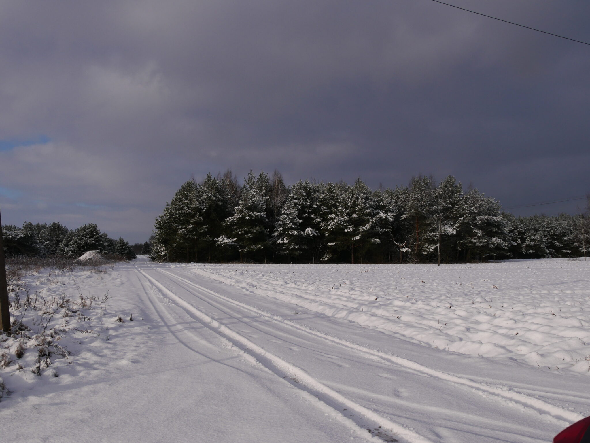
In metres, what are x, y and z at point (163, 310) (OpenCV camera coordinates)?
(-3.44, 2.34, 7.96)

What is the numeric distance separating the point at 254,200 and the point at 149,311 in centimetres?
3185

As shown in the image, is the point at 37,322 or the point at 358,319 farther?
the point at 358,319

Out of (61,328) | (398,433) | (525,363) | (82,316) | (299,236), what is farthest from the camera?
(299,236)

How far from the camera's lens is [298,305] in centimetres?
909

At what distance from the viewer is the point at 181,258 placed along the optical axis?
44281 millimetres

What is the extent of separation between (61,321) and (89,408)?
3612mm

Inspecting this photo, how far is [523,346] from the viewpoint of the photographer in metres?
5.14

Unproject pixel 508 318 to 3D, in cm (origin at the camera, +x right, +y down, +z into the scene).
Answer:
(469, 213, 671)

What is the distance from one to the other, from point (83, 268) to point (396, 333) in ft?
70.0

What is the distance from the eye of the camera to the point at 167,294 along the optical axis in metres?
10.6

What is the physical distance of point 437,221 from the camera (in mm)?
42844

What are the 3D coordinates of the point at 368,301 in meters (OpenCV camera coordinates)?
(2.22, 2.44, 9.26)

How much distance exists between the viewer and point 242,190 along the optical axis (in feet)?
159

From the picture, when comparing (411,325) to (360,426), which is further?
(411,325)

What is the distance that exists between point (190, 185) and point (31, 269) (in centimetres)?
3338

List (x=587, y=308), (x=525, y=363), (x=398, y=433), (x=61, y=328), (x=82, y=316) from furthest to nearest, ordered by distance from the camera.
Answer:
(x=587, y=308), (x=82, y=316), (x=61, y=328), (x=525, y=363), (x=398, y=433)

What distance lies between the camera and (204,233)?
4122 centimetres

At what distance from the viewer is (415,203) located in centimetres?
4250

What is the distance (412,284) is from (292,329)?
31.9ft

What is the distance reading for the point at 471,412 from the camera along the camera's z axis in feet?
9.75

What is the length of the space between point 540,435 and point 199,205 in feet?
134

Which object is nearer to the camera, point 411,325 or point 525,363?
point 525,363
